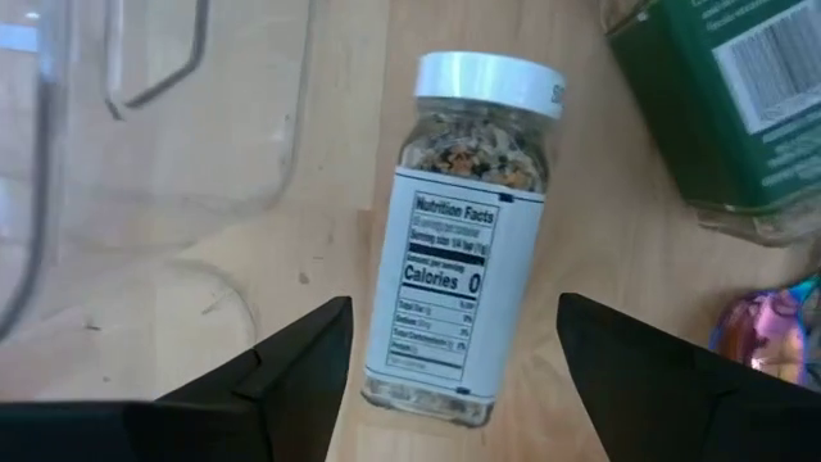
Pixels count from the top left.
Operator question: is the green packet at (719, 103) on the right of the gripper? yes
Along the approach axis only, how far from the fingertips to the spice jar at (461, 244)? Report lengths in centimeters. approximately 0.6 centimeters
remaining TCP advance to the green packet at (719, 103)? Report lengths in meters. approximately 0.009 meters
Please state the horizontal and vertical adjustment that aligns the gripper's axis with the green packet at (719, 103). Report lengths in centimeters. right 6.4 centimeters; up 5.1 centimeters
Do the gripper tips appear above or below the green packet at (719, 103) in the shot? below
